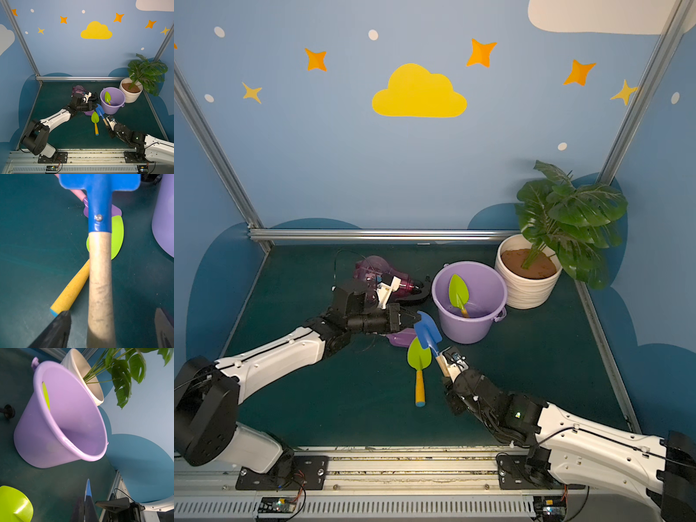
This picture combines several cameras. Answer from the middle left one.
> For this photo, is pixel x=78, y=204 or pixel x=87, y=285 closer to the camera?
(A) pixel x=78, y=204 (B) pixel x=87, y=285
(B)
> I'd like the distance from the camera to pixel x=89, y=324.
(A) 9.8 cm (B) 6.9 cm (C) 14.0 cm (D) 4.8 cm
(A)
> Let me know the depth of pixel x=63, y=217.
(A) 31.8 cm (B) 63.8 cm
(A)
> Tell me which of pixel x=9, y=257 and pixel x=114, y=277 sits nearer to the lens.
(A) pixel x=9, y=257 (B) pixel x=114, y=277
(B)
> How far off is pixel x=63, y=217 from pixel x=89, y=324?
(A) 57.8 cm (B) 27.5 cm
(B)
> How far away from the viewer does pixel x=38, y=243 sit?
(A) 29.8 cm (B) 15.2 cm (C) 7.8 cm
(A)
